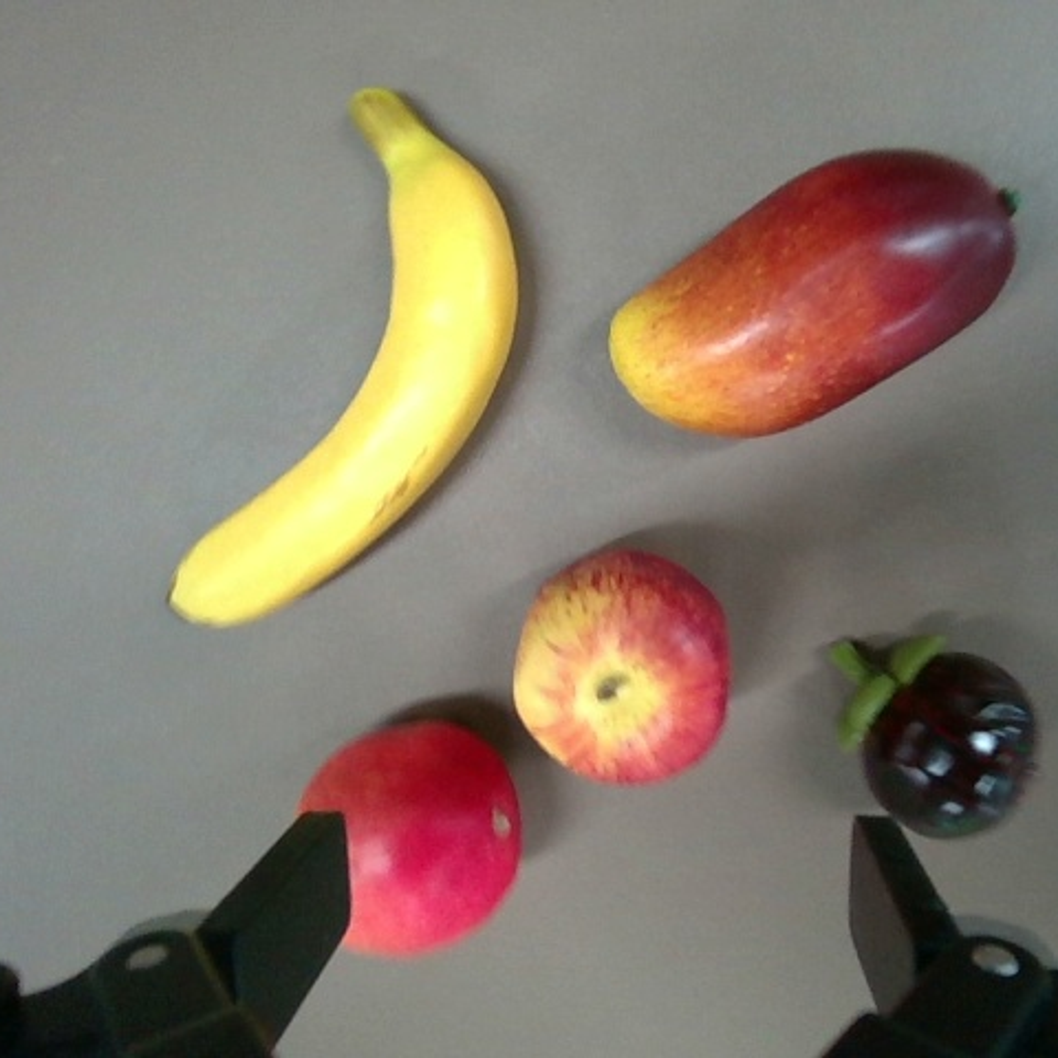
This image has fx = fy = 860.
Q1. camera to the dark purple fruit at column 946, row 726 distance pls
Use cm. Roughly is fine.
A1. 27

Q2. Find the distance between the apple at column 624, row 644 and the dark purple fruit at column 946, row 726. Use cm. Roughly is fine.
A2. 11

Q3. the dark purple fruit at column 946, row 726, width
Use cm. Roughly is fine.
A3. 6

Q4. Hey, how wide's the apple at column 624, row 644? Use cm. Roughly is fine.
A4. 6

